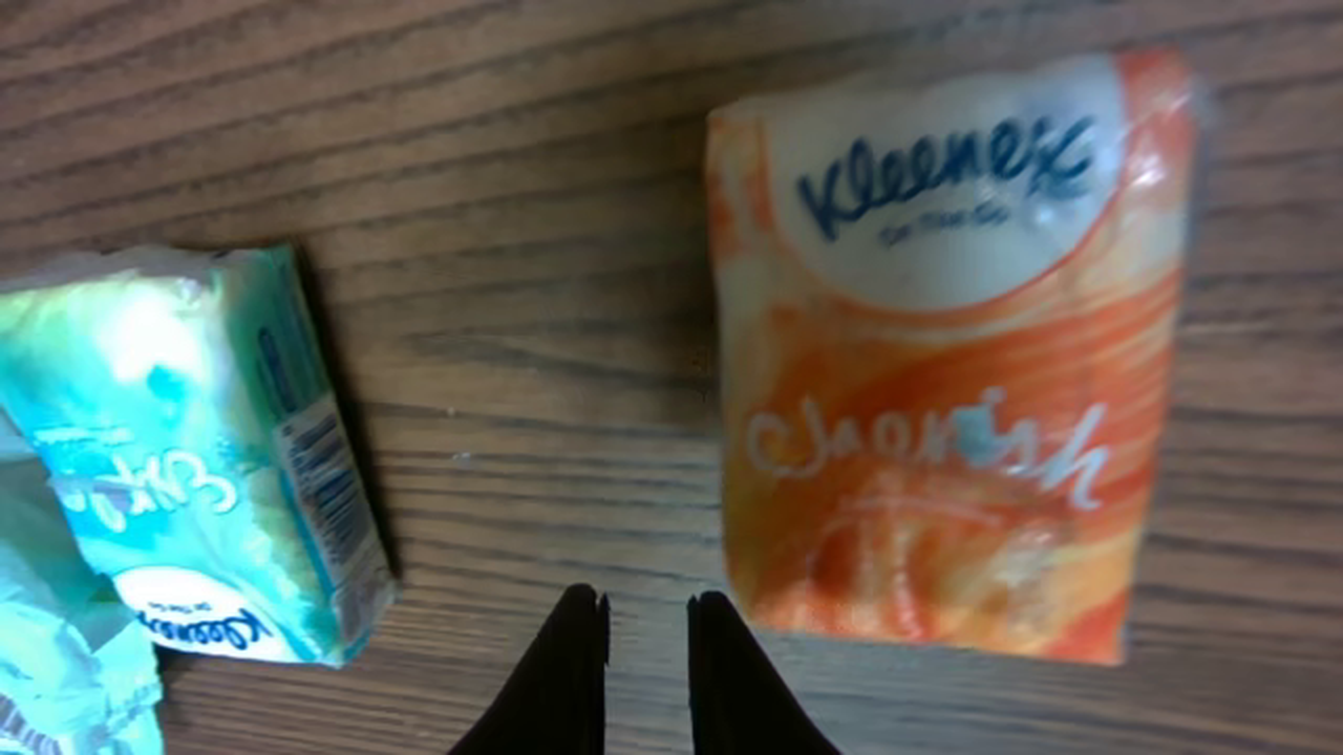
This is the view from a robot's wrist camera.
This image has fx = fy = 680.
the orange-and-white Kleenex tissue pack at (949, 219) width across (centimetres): 5.0
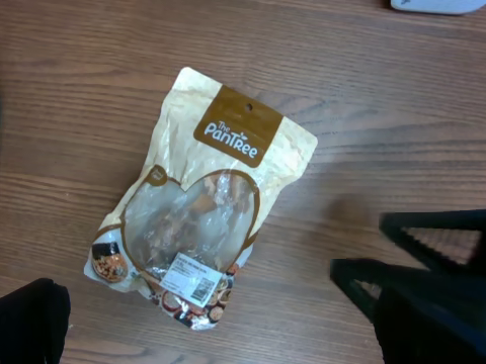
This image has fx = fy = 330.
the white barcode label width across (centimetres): 4.7
